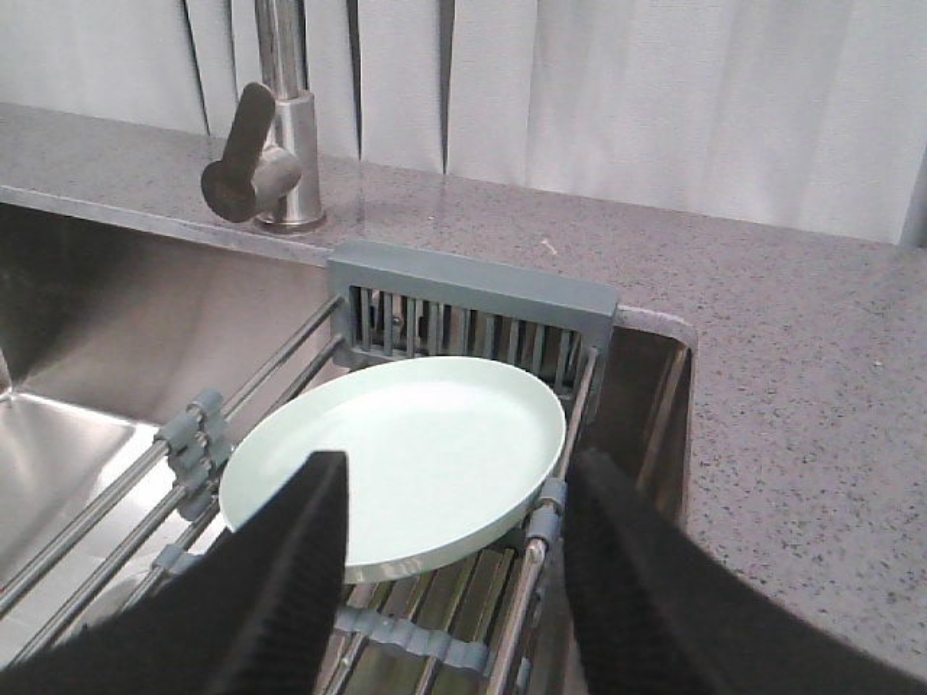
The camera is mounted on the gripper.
To line the gripper up with the metal lever seen at (x=242, y=184), it needs to move 13.0 centimeters left.
To line the gripper up with the rack seen at (x=413, y=626), it needs to move 1.8 centimeters left.
Relative to the camera, the rack seen at (x=413, y=626) sits at a depth of 32.1 centimeters.
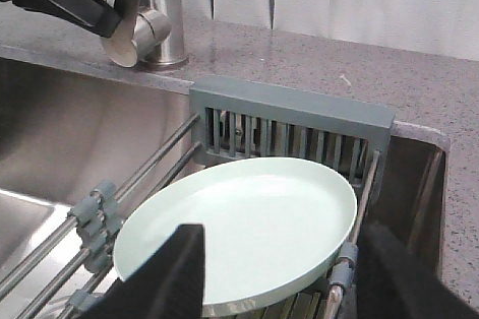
Relative to the camera, the plate seen at (x=278, y=216) sits at a depth of 40.3 centimeters.
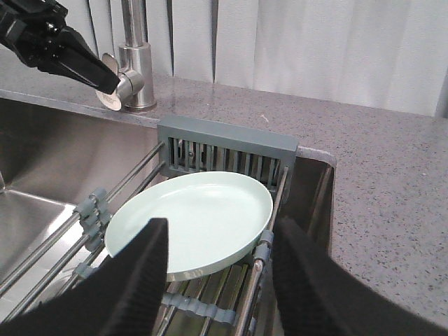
Relative to the camera, the plate seen at (x=218, y=211) sits at a depth of 40.3 centimeters.
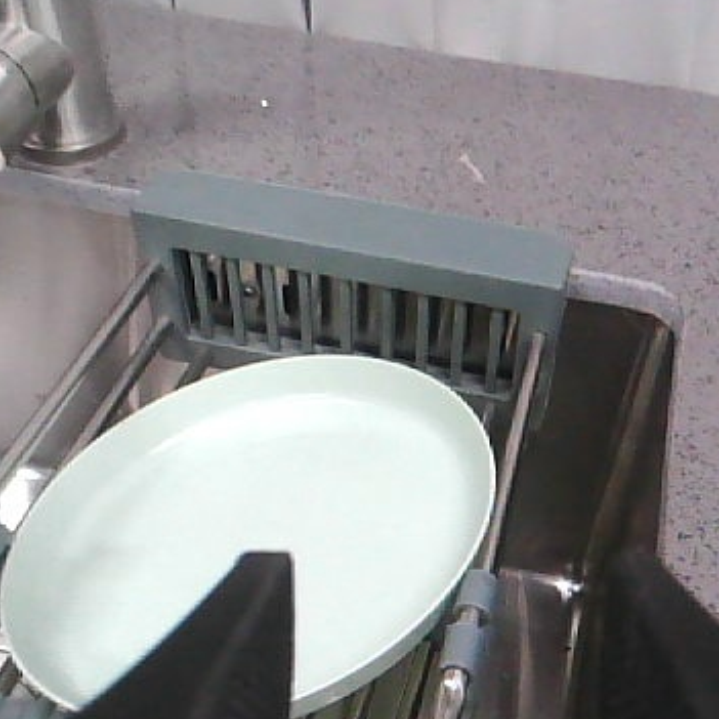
Relative to the camera, the plate seen at (x=349, y=466) sits at a depth of 41.0 centimeters.
